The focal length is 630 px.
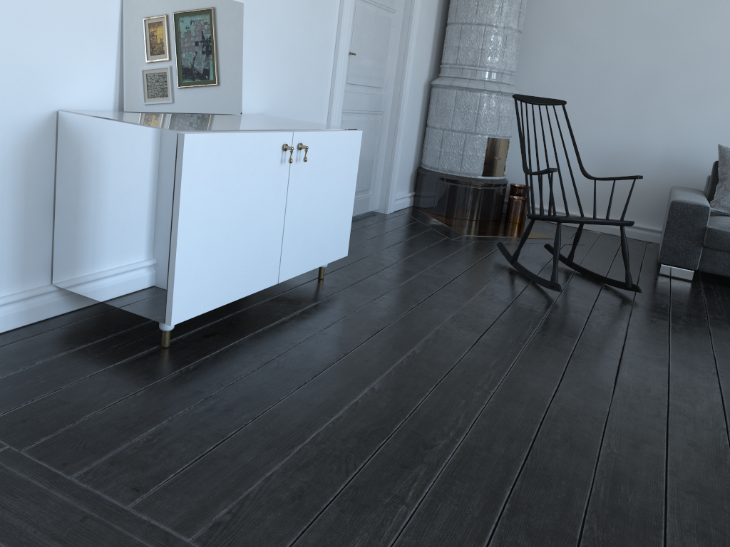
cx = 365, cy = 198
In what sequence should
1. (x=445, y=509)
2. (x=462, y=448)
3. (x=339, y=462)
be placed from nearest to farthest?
(x=445, y=509) → (x=339, y=462) → (x=462, y=448)

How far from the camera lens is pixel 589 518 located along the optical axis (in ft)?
4.87

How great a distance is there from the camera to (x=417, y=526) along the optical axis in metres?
1.38

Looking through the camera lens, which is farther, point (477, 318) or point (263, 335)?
point (477, 318)

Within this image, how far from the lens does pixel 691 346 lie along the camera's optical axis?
8.95 feet

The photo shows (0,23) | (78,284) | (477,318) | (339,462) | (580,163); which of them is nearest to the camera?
(339,462)

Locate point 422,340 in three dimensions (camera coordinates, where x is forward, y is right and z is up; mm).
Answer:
(2431, 222, -551)

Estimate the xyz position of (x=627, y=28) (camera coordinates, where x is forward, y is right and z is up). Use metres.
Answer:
(4.91, 2.05, 1.34)

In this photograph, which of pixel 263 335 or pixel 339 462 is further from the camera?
pixel 263 335

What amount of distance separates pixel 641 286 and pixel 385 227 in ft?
5.42

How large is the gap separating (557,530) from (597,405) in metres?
0.72

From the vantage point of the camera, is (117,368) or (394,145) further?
(394,145)

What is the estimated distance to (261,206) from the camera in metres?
2.31

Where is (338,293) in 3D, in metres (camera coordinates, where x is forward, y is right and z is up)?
(2.85, -0.12, -0.43)

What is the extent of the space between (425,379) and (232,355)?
65 centimetres

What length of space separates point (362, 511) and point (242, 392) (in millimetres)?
594

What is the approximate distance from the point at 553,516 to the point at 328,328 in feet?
3.77

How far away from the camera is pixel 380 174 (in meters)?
4.74

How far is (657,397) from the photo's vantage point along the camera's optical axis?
2176 mm

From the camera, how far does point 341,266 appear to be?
10.8 feet

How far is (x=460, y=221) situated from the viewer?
15.9 ft

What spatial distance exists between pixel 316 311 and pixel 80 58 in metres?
1.30

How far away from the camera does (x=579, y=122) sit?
5.14 meters
